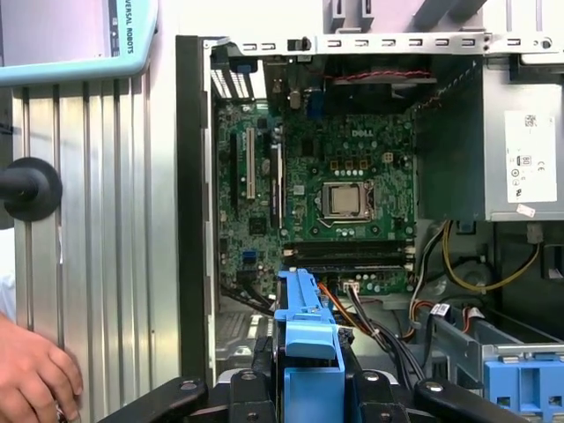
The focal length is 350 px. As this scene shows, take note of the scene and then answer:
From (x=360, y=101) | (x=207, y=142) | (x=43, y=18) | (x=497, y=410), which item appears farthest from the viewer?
(x=43, y=18)

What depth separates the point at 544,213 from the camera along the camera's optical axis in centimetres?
29.4

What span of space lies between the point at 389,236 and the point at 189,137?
0.276 meters

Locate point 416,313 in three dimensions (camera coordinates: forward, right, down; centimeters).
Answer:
(41.6, 16.1, 11.7)

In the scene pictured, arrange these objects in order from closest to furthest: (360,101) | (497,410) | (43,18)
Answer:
(497,410)
(360,101)
(43,18)

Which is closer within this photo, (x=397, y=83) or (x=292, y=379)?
(x=292, y=379)

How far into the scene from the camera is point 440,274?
1.448ft

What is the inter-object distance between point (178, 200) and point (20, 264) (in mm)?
323

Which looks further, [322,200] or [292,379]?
[322,200]

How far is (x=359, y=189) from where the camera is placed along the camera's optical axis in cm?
42.8

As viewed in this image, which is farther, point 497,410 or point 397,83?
point 397,83

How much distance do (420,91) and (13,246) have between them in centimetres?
52.6

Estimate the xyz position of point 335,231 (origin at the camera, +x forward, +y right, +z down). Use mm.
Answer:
(435, 66, 20)

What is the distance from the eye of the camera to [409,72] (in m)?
0.291

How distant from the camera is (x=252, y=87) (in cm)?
39.5

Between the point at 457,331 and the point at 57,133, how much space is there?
1.717ft

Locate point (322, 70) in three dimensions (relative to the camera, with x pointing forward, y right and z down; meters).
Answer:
(0.306, 0.035, -0.127)

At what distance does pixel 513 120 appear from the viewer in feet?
0.967

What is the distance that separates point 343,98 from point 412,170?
157 millimetres

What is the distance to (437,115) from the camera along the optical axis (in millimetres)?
385

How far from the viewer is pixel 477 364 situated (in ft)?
0.979

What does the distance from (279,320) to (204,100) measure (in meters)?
0.203

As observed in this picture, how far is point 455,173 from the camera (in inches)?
13.73
